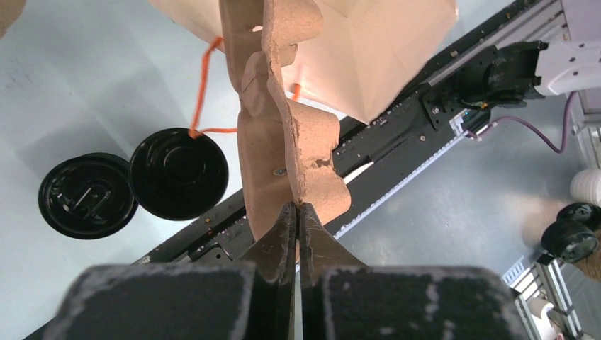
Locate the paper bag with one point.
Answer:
[368, 57]

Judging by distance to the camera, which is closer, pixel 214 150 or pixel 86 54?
pixel 214 150

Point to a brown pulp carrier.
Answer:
[283, 142]

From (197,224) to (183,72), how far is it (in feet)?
0.69

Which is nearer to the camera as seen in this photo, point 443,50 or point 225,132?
point 225,132

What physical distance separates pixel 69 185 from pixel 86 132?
8.3 centimetres

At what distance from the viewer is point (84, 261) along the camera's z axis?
0.39 metres

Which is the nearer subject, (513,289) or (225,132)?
(225,132)

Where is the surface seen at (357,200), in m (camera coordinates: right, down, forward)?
(0.093, 0.048, 0.512)

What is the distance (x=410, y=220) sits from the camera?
56.1cm

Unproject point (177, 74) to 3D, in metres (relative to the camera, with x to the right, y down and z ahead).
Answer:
(-0.165, -0.128, 0.401)

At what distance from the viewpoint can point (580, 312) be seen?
77.8cm

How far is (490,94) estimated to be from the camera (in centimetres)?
48.1

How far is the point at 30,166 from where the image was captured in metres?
0.36

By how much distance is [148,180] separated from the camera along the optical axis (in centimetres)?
30.3

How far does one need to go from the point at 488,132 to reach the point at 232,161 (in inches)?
19.85

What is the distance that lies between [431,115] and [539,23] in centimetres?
33.7

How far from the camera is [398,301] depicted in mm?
31

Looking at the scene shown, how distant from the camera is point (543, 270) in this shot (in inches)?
27.79
